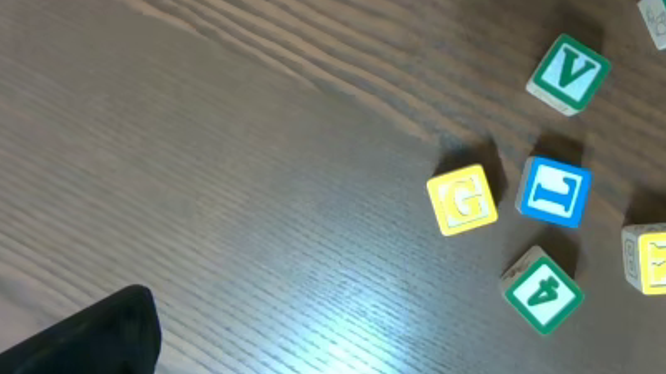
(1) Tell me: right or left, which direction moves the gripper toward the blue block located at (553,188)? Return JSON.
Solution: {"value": "right"}
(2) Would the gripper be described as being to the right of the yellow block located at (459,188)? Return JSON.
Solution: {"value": false}
